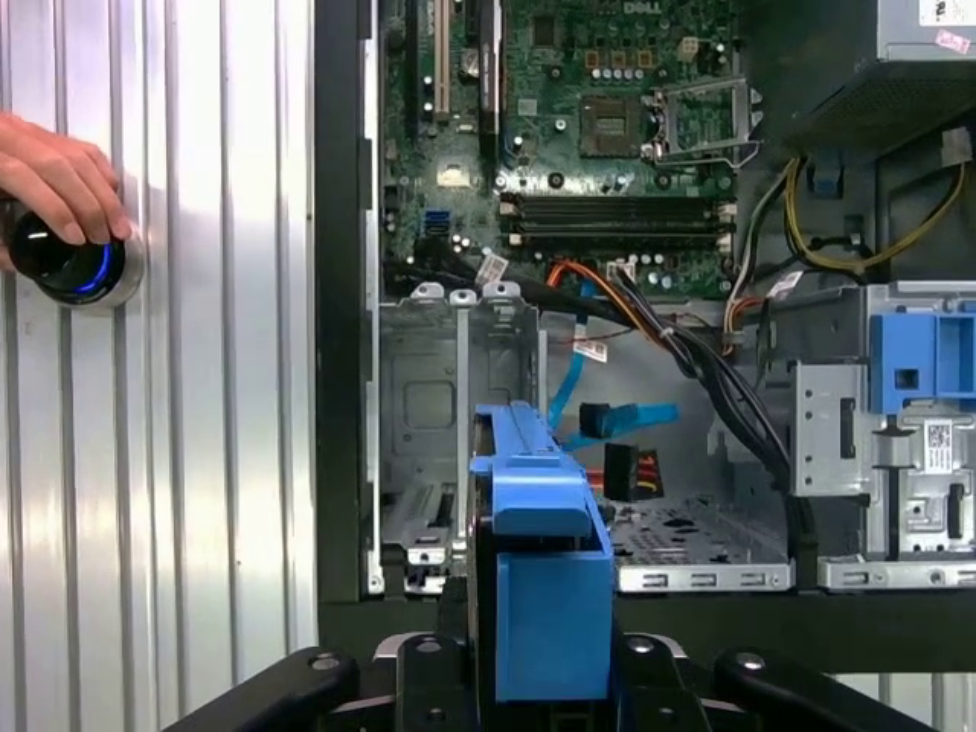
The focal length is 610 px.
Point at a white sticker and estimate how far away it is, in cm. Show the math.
Location: (937, 427)
Edges: (938, 420), (938, 473)
Size in the image = 473 - 420 = 53 px
Physical size ≈ 2.5 cm
Depth = focal length · physical size / size in the image = 610 · 2.5 / 53 = 28.8 cm
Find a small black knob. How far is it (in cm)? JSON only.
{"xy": [77, 275], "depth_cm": 39.7}
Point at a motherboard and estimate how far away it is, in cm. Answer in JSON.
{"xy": [557, 130], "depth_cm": 41.7}
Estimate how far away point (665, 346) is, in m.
0.368
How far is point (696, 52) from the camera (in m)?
0.409
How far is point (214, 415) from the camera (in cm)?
44.0
